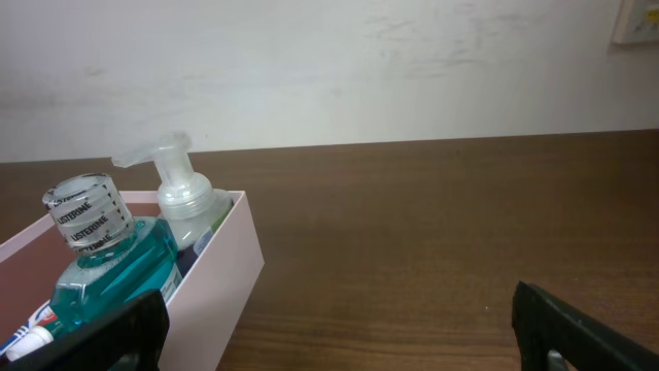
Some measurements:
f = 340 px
> Is the blue mouthwash bottle at (108, 262) located more distant from the camera compared to the spot at pixel (523, 210)? Write 1 for yes and 0 for no.
0
> Estimate the real-world distance between the blue mouthwash bottle at (108, 262) and the spot at pixel (162, 194).
8.3 centimeters
> What's the camera's distance to the spot at pixel (618, 102)?
53.3 centimeters
> What's the z-distance of the spot at pixel (385, 100) from the camera?
57.8 centimeters
